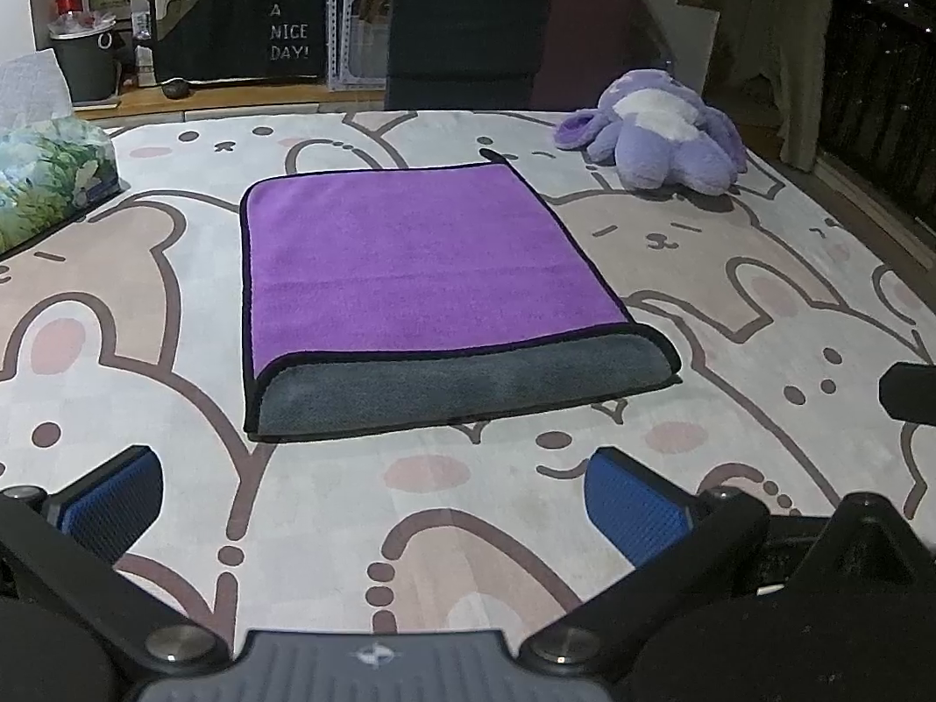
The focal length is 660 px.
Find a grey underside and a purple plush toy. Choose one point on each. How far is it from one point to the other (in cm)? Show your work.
Grey underside: at (314, 398), depth ≈ 38.7 cm
Purple plush toy: at (649, 125), depth ≈ 66.6 cm
Offset across the image ≈ 42.7 cm
Depth offset = 66.6 − 38.7 = 27.9 cm
Total distance = √(offset across the image² + depth offset²) = √(42.7² + 27.9²) = 51.0 cm
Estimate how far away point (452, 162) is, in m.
0.695
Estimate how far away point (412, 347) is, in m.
0.450
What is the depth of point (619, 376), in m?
0.420
